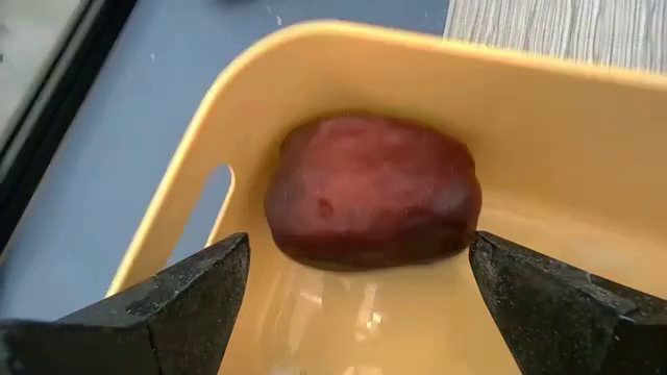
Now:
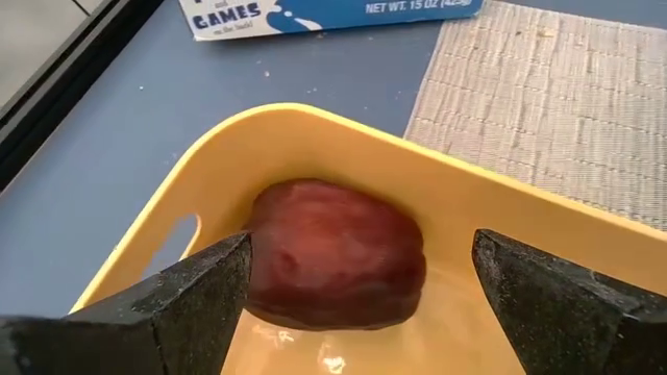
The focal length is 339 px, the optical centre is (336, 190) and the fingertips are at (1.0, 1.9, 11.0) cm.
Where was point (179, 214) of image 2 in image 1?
[209, 167]
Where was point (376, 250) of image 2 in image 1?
[424, 180]
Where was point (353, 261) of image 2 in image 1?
[397, 197]
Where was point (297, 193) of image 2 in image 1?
[327, 131]
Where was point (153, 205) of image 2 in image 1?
[178, 165]
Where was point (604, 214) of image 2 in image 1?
out of view
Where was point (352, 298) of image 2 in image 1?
[400, 236]
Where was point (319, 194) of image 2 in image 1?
[351, 130]
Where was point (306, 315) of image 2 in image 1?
[351, 258]
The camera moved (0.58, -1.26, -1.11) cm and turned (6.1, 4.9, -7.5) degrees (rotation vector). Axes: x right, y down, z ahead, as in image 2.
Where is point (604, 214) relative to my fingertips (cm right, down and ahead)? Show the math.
Match in image 1: out of view, so can't triangulate
Depth by eye ≈ 9.3 cm
Right of the camera = (x - centre x) · depth / focal length = (604 - 336) · 9.3 / 339 = 7.4 cm
Down from the camera = (y - centre y) · depth / focal length = (214 - 190) · 9.3 / 339 = 0.7 cm
From the fingertips = (right, down, depth) - fingertips = (7.4, 0.7, 9.3) - (1.0, 1.9, 11.0) = (6.4, -1.2, -1.7) cm
Would the fingertips close on that exact spot? no
